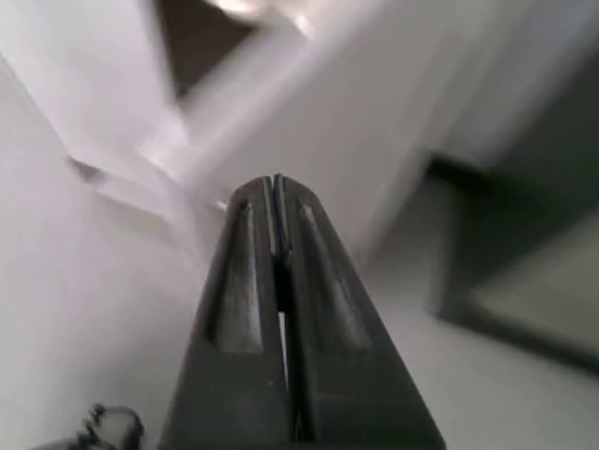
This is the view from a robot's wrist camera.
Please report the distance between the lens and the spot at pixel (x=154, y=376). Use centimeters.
~87.4 cm
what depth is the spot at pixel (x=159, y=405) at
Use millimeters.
~853 mm
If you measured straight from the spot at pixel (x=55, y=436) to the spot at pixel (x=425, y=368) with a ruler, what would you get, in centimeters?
~65.5 cm
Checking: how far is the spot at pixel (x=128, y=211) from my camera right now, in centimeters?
~99.2 cm
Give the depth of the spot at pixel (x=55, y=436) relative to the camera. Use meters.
~0.824 m
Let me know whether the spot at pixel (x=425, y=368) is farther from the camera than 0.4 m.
Yes
